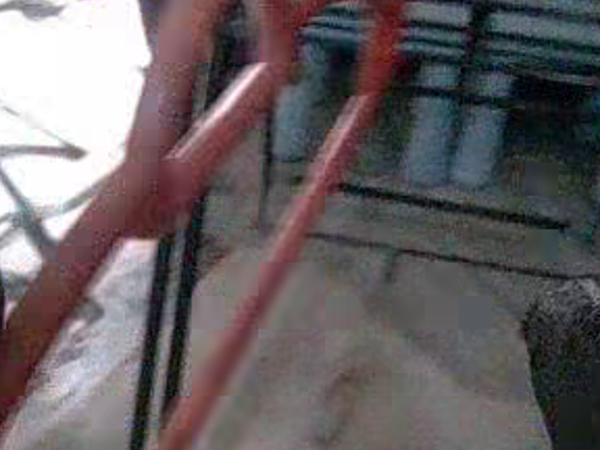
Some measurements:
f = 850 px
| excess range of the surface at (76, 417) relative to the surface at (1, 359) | 0.92 m |
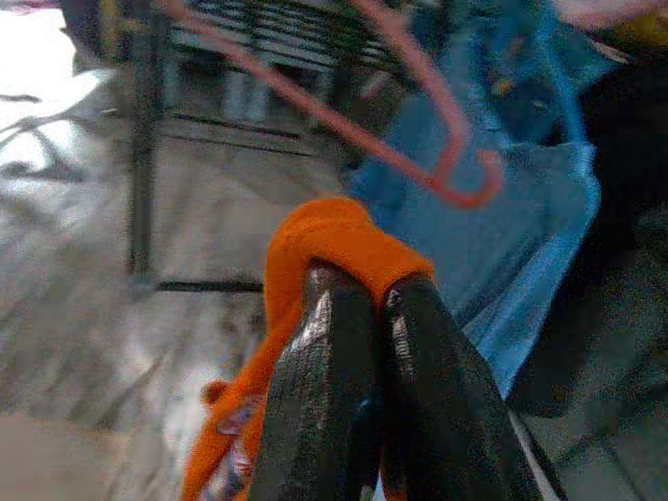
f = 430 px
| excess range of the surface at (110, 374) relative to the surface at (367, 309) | 0.75 m |
